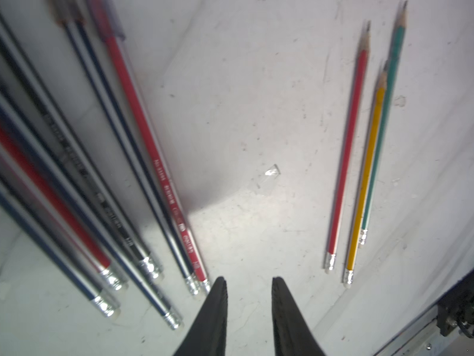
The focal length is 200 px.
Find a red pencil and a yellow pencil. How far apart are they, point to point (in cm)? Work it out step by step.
Red pencil: pixel (365, 42), depth ≈ 14.4 cm
Yellow pencil: pixel (381, 86), depth ≈ 15.5 cm
Gap across the image ≈ 3.1 cm
Depth gap = 15.5 - 14.4 = 1.1 cm
Straight-line distance = √(gap across the image² + depth gap²) = √(3.1² + 1.1²) = 3.3 cm
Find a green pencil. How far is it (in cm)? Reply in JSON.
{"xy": [400, 26], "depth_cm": 14.9}
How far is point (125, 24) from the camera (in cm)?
9.5
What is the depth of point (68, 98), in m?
0.093
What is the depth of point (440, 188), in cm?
22.5
